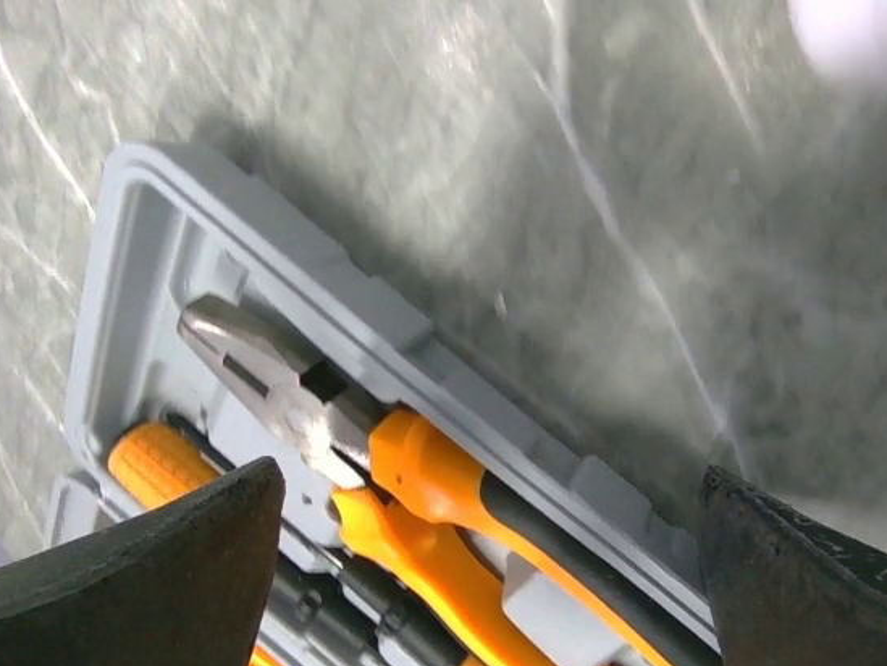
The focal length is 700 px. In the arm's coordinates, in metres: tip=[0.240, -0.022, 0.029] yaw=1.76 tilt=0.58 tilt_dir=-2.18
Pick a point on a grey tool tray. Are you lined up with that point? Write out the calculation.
Grey tool tray: at (290, 267)
Where the gripper would land: (489, 474)
Offset right in the image: about -0.046 m
Offset up in the image: about 0.039 m
Image right, in the arm's axes = (cos(yaw), sin(yaw)) = (cos(1.76), sin(1.76)) = (-0.188, 0.982)
Image up, in the arm's axes = (-sin(yaw), cos(yaw)) = (-0.982, -0.188)
Move = offset right * image right + offset up * image up = -0.046 * (-0.188, 0.982) + 0.039 * (-0.982, -0.188) = (-0.030, -0.053) m
New position = tip + move = (0.240, -0.022) + (-0.030, -0.053) = (0.210, -0.075) m
Distance to move = sqrt((-0.030)^2 + (-0.053)^2) = 0.061 m
Lined up (within 0.02 m)? 0.061 >= 0.02, so no
